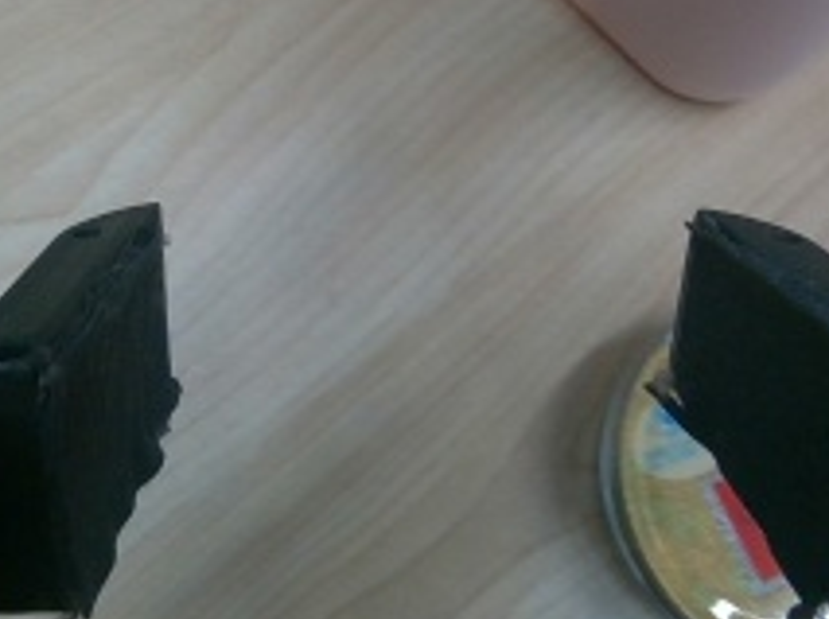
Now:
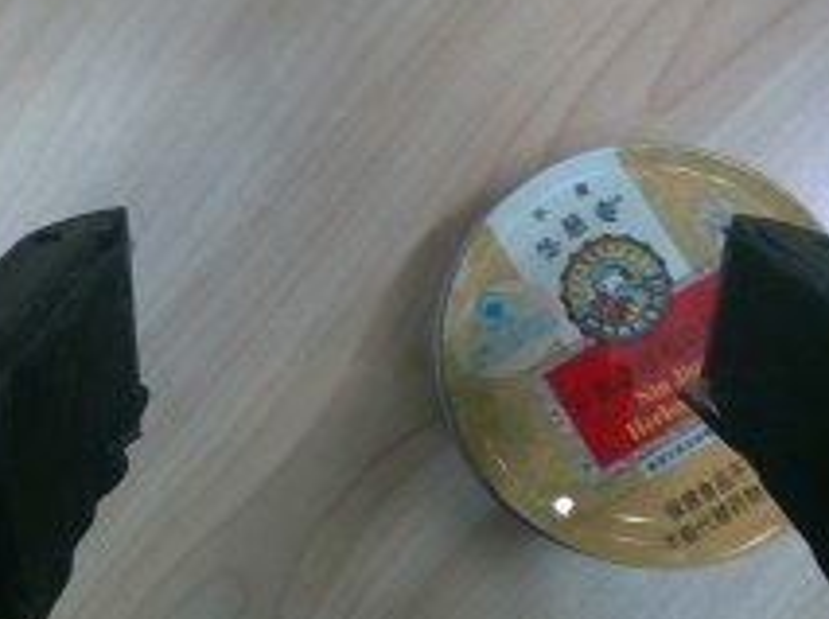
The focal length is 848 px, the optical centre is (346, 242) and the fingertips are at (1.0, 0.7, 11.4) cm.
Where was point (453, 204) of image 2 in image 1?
[618, 327]
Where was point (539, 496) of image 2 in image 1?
[700, 597]
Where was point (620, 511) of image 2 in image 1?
out of view
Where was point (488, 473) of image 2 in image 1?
[654, 567]
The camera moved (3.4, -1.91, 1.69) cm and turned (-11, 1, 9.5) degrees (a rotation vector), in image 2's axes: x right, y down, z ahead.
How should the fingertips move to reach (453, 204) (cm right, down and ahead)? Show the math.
Same point in image 1: (618, 327)
Lens distortion: small
Without the rotation = (618, 327) rotated by (11, -1, -9.5) degrees = (600, 120)
Shift in x = 600 − 453 = 147 px
Pixels from centre = 600 − 346 = 254 px
Depth = (focal length × move right − pixels from centre × move ahead) / shift = (848 × 3.4 − 254 × 1.69) / 147 = (2883.2 − 429.26) / 147 = 2453.94 / 147 = 16.7 cm
Right of the camera = (x − centre x) × depth / focal length = (453 − 346) × 16.7 / 848 = 2.1 cm
Down from the camera = (y − centre y) × depth / focal length = (204 − 242) × 16.7 / 848 = -0.7 cm
Offset = (right, down, depth) − fingertips = (2.1, -0.7, 16.7) − (1.0, 0.7, 11.4) = (1.1, -1.4, 5.3) cm
Between the fingers? no
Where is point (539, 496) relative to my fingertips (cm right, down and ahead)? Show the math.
Same point in image 1: (700, 597)
Lens distortion: small
Without the rotation = (700, 597) rotated by (11, -1, -9.5) degrees = (702, 360)
Shift in x = 702 − 539 = 163 px
Pixels from centre = 702 − 346 = 356 px
Depth = (focal length × move right − pixels from centre × move ahead) / shift = (848 × 3.4 − 356 × 1.69) / 163 = (2883.2 − 601.64) / 163 = 2281.56 / 163 = 14.0 cm
Right of the camera = (x − centre x) × depth / focal length = (539 − 346) × 14.0 / 848 = 3.2 cm
Down from the camera = (y − centre y) × depth / focal length = (496 − 242) × 14.0 / 848 = 4.2 cm
Offset = (right, down, depth) − fingertips = (3.2, 4.2, 14.0) − (1.0, 0.7, 11.4) = (2.2, 3.5, 2.6) cm
Between the fingers? no
